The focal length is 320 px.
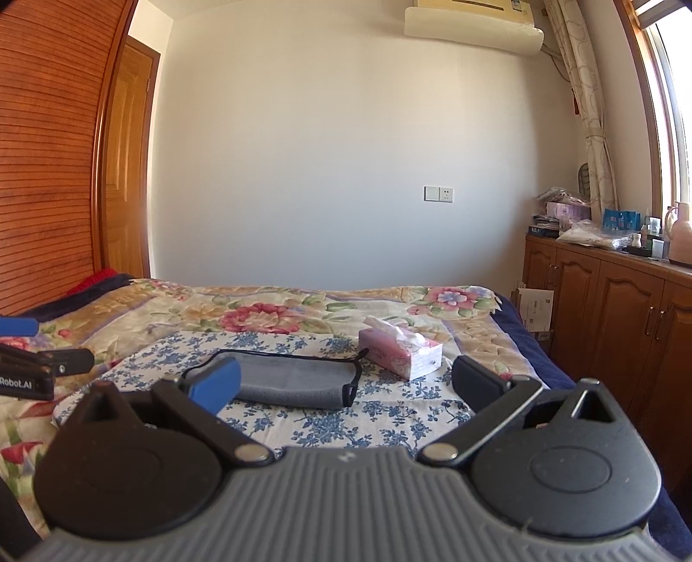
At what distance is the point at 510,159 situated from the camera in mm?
1725

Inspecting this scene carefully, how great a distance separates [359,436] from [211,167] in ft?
6.541

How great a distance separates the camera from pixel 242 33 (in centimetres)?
165.6

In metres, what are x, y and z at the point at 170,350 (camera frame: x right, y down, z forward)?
(-0.414, 0.156, 0.655)

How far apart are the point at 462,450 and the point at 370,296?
42.69 inches

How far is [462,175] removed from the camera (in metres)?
1.784

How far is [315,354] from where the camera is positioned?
0.692 m

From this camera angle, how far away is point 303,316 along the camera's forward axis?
0.996 meters

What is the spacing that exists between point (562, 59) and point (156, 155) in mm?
2991

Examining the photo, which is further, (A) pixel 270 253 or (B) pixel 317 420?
(A) pixel 270 253

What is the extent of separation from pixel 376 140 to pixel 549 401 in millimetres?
1933

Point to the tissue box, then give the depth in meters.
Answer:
[400, 352], 0.582 meters

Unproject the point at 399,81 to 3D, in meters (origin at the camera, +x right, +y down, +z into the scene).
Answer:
(0.322, -1.246, 1.682)

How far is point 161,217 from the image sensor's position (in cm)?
199.2

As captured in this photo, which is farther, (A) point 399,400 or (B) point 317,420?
(A) point 399,400

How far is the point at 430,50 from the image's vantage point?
1.608 metres

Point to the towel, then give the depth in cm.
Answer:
(286, 383), 54.0 cm

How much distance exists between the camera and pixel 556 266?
1.442 metres

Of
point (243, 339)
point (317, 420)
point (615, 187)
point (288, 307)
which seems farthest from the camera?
point (615, 187)
